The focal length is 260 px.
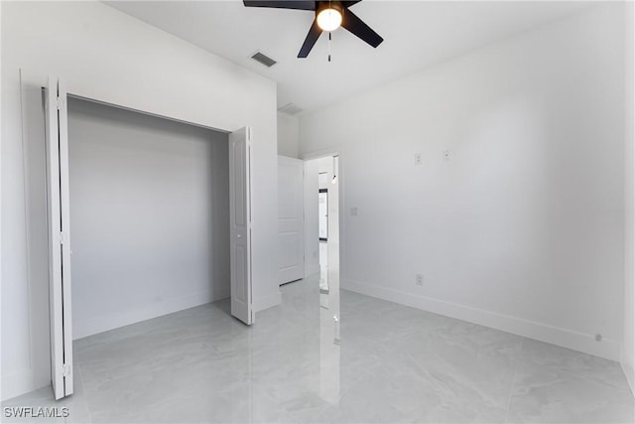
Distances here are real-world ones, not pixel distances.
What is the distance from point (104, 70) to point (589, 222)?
461 centimetres

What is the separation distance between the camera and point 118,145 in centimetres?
304

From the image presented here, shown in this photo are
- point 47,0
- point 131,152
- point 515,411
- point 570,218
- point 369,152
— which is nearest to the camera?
point 515,411

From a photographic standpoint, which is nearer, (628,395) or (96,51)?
(628,395)

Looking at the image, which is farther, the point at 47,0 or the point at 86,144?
the point at 86,144

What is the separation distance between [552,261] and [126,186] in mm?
4664

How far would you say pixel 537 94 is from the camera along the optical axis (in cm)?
264

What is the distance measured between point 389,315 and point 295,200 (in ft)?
8.22

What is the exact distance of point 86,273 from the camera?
2816 mm

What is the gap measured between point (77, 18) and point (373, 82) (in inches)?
128

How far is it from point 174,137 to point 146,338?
7.98 ft

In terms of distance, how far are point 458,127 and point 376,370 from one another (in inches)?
110

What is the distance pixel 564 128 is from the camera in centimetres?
251

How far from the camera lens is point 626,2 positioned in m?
2.24

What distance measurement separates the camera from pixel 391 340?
266 centimetres

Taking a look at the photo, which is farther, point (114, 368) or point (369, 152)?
point (369, 152)

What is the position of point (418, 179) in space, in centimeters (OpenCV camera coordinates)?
(135, -44, 352)

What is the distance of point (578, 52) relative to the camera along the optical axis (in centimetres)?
244

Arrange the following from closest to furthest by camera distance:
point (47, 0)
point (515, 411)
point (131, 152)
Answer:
point (515, 411)
point (47, 0)
point (131, 152)

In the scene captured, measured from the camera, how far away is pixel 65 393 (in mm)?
1840

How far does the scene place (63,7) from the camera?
216 cm

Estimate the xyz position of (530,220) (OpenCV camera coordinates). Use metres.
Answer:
(2.18, 0.09, 2.69)

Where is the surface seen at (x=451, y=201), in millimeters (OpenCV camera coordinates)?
(1654, -134, 3230)
